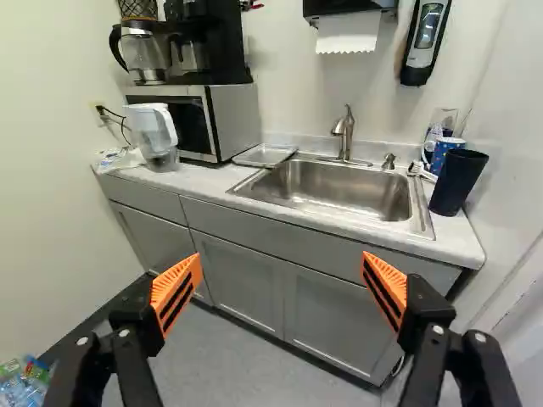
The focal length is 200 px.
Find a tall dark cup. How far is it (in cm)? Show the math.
Position in the image: (458, 180)
Edge pixels: (436, 214), (471, 150)
Size in pixels = sqrt((471 - 436)^2 + (214 - 150)^2) = 73 px
Real size ≈ 18.1 cm
Depth = focal length * real size / size in pixels = 200 * 18.1 / 73 = 49.6 cm
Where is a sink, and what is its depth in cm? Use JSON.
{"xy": [343, 191], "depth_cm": 92.2}
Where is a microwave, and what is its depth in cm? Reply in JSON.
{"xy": [204, 118], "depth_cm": 76.1}
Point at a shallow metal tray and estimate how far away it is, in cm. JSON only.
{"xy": [265, 155], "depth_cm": 95.4}
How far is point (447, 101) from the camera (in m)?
0.753
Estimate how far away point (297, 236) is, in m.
0.614
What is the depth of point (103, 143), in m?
0.945
